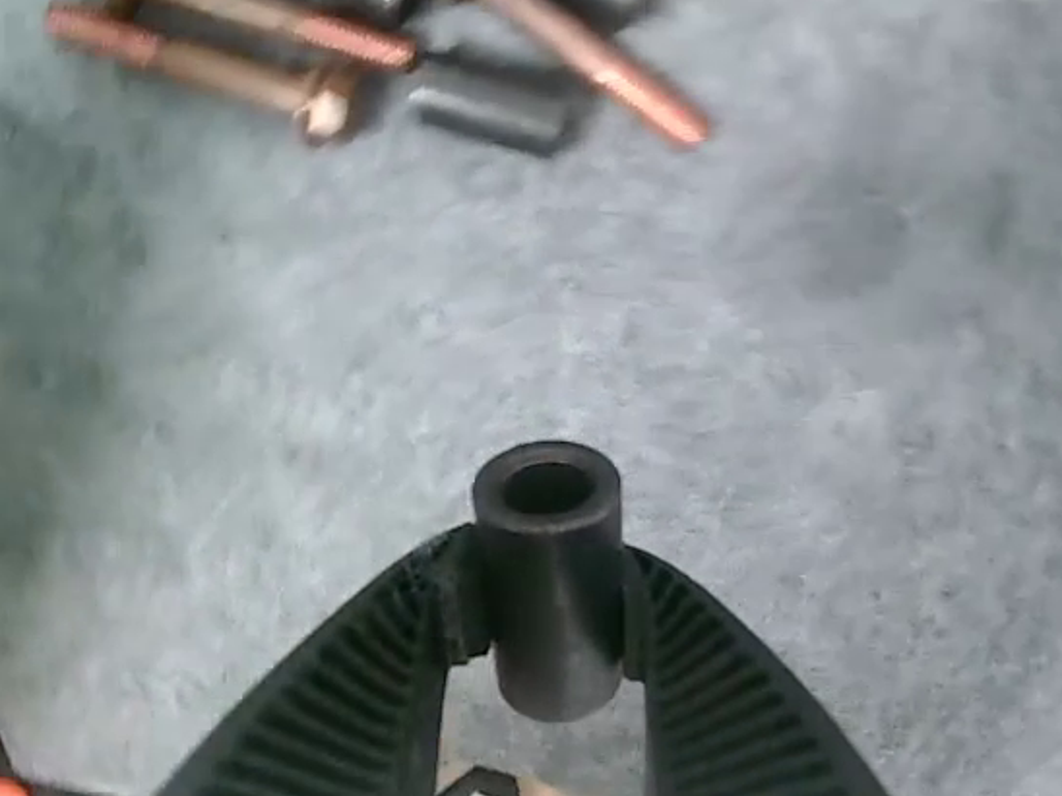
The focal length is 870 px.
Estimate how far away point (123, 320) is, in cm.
23.1
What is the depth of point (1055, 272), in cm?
22.8
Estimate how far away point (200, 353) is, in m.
0.233
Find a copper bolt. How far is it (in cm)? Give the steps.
Location: (318, 99)
Opposite edges: (58, 40), (352, 111)
Span in pixels = √((352 - 58)² + (111 - 40)²) = 302 px
Actual span ≈ 7.4 cm
Distance = focal length × actual span / span in pixels = 870 × 7.4 / 302 = 21.3 cm
